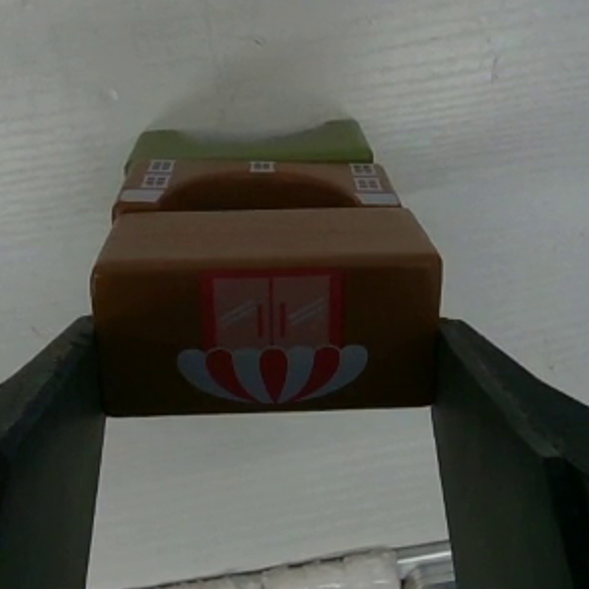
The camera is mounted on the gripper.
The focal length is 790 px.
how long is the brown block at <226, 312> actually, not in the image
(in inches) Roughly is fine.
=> ~2 inches
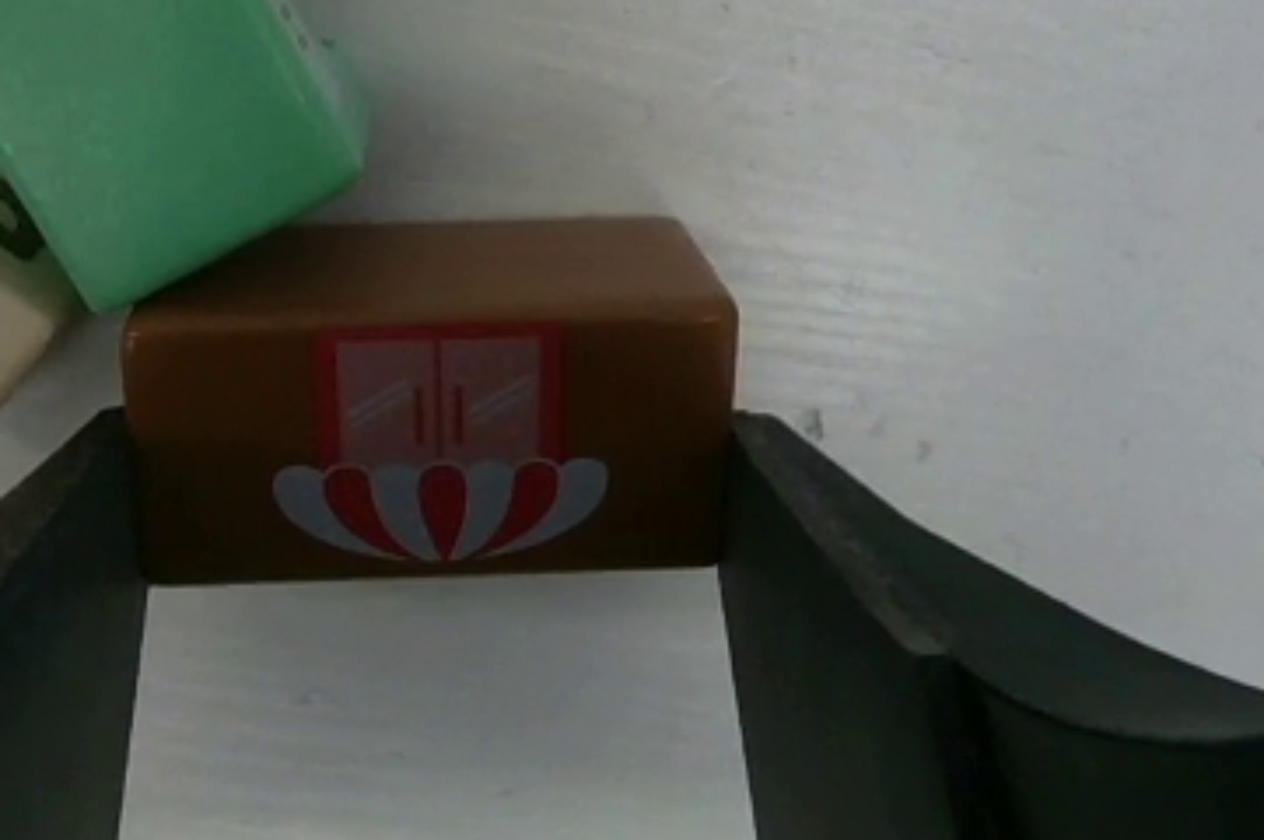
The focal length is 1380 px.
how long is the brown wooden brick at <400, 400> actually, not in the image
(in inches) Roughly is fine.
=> ~2 inches
